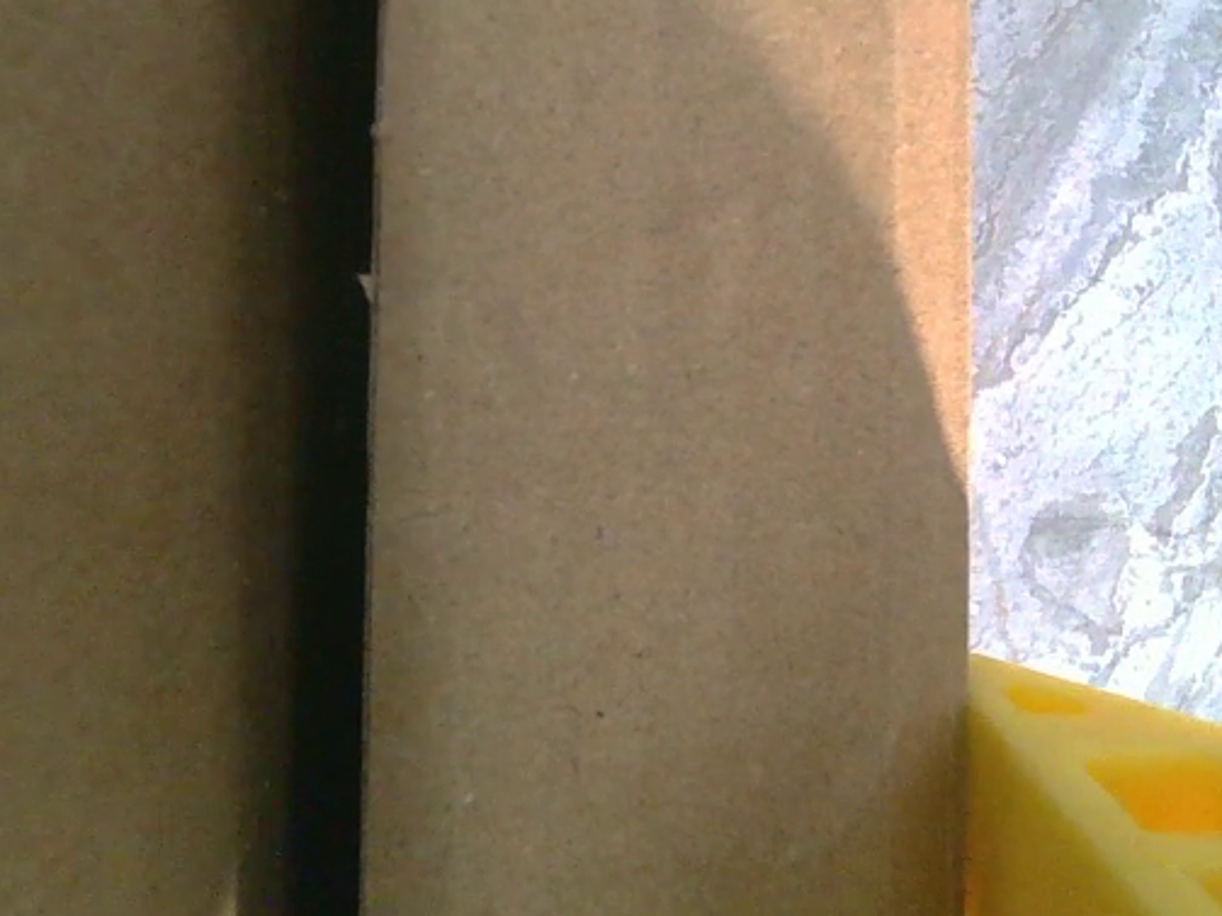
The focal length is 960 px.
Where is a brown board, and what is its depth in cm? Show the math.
Pixel: (676, 268)
Opposite edges: (377, 350), (965, 354)
Size in pixels = sqrt((965 - 377)^2 + (354 - 350)^2) = 588 px
Real size ≈ 4.3 cm
Distance from the camera = focal length * real size / size in pixels = 960 * 4.3 / 588 = 7.0 cm
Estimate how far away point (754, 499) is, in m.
0.07
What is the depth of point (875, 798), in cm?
6.8
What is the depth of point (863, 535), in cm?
6.9
